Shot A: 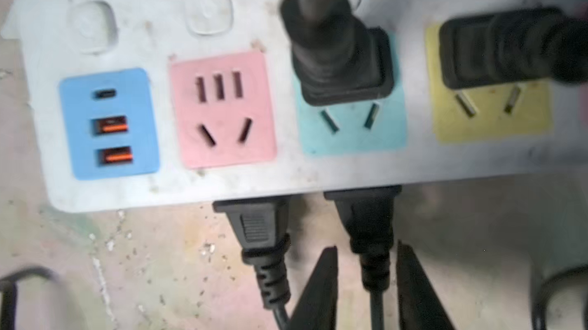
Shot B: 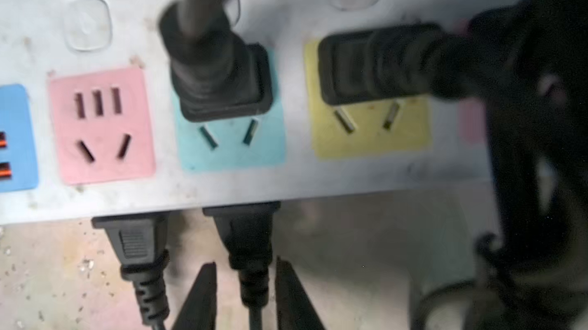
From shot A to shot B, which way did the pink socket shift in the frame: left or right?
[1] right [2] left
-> [2] left
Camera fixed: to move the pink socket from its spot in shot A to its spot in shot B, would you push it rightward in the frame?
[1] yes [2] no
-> [2] no
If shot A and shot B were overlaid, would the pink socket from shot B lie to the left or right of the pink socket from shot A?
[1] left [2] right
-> [1] left
